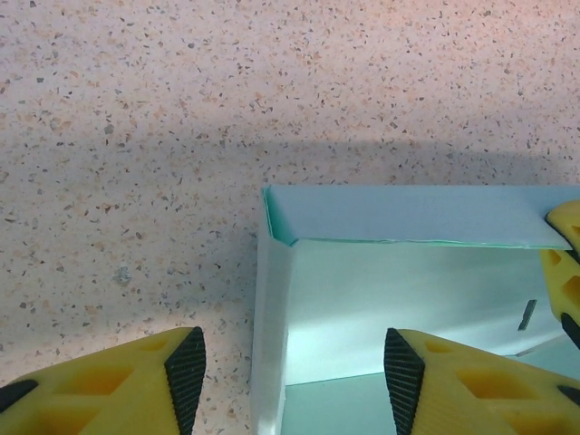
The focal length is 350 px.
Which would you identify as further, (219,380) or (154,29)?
(154,29)

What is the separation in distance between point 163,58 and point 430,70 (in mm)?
160

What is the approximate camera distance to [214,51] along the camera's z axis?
19.0 centimetres

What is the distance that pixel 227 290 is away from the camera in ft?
0.56

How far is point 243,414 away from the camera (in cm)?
16.1

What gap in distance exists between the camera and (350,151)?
198 mm

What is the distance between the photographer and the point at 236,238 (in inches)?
6.88

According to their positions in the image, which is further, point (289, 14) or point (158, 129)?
point (289, 14)

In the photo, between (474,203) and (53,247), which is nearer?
(474,203)

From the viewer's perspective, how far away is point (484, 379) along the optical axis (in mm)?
69

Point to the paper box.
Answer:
(399, 272)

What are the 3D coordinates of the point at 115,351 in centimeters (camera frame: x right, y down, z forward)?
(-3.7, 2.8, 7.4)

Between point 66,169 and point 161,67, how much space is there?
7.0 cm

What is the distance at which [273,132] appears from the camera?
0.622ft

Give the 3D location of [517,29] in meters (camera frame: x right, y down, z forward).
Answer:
(0.160, -0.133, 0.247)

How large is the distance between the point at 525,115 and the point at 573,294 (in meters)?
0.15

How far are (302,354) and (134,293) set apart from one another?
8.2 cm

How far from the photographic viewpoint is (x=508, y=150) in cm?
22.5
